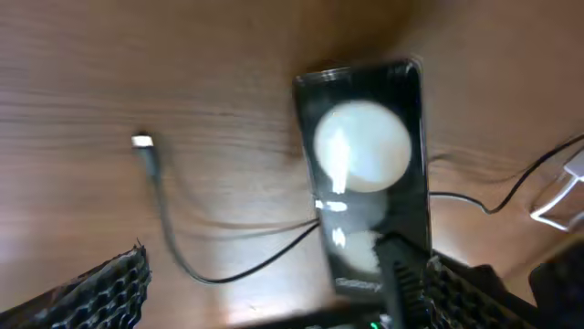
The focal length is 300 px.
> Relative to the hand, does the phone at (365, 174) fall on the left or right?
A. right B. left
A. right
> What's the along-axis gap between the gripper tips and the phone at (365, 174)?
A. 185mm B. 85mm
B. 85mm
